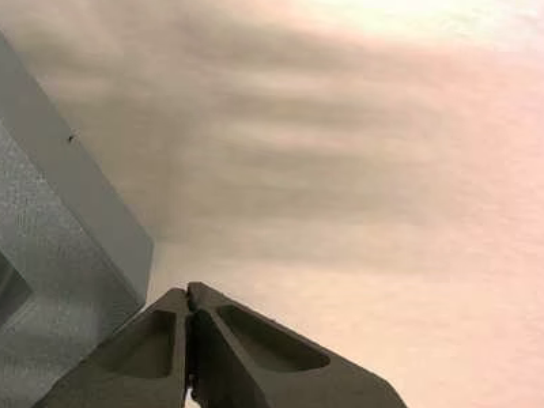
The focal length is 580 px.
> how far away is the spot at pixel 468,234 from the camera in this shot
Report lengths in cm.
20.1 cm
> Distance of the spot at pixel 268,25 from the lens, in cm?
16.5 cm
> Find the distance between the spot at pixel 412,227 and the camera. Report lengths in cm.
19.8 cm
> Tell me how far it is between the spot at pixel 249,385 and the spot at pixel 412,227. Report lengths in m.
0.123 m
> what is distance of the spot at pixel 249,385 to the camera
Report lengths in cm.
8.6 cm
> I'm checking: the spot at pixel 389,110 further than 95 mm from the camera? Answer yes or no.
yes
